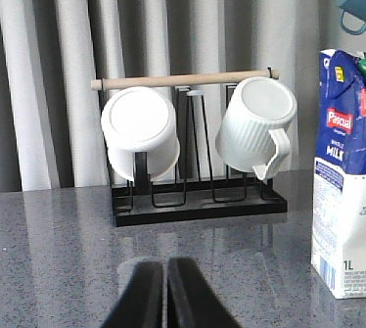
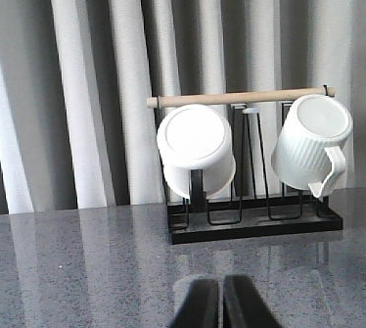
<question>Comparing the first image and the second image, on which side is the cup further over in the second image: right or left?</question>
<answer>Right</answer>
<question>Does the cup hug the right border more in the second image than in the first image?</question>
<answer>Yes</answer>
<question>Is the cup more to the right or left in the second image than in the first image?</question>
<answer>Right</answer>
